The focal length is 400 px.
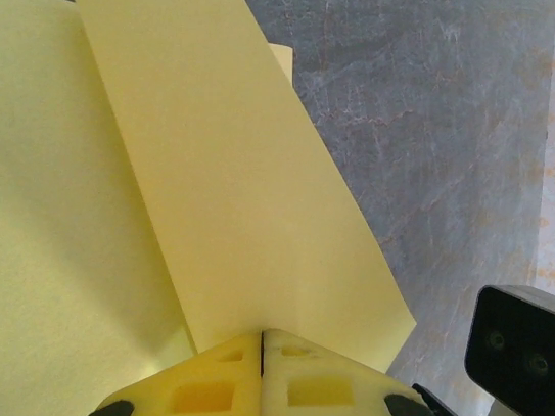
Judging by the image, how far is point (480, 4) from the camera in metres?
0.270

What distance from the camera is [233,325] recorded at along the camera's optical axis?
9.4 centimetres

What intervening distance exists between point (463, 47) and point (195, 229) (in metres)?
0.235

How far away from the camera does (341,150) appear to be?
15.7 centimetres

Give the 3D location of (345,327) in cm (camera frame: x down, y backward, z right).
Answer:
(3.7, -12.4, 2.1)

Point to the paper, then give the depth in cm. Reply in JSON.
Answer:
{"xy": [229, 160], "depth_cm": 8.8}

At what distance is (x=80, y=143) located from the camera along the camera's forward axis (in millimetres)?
81

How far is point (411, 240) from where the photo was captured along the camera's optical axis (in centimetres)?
21.4

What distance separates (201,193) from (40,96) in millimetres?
36

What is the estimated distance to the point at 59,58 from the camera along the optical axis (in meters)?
0.077

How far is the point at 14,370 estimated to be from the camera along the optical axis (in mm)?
76

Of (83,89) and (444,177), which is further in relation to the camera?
(444,177)

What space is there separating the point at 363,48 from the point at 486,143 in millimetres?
189

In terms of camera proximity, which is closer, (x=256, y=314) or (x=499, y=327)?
(x=256, y=314)

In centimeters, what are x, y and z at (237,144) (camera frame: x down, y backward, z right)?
(-1.4, -8.9, -0.9)

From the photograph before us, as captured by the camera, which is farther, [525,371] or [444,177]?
[444,177]

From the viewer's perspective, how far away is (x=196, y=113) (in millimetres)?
82

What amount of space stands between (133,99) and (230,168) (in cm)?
2.4
